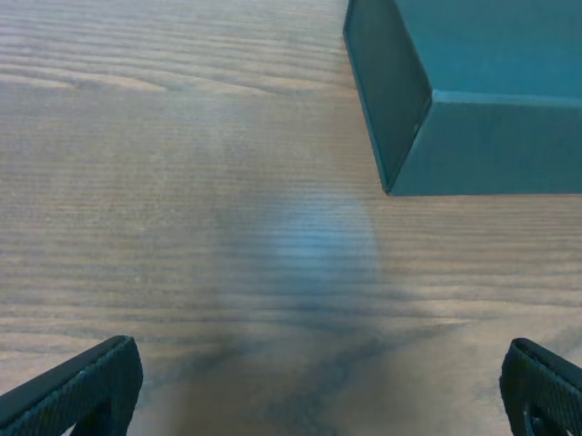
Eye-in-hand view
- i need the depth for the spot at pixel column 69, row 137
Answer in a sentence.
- The photo places the spot at pixel column 69, row 137 at a depth of 257 millimeters.
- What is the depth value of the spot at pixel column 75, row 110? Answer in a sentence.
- The camera sees the spot at pixel column 75, row 110 at a depth of 270 millimeters.
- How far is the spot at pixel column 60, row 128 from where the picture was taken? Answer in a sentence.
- The depth of the spot at pixel column 60, row 128 is 260 millimeters.
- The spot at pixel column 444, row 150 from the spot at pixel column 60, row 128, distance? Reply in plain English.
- Straight-line distance, the spot at pixel column 444, row 150 to the spot at pixel column 60, row 128: 238 millimeters.
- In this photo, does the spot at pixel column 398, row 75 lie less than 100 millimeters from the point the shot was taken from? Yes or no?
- No
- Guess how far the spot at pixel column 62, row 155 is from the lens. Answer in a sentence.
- The estimated depth of the spot at pixel column 62, row 155 from the camera is 249 millimeters.
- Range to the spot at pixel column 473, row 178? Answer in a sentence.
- Seen from the camera, the spot at pixel column 473, row 178 lies at a depth of 241 millimeters.
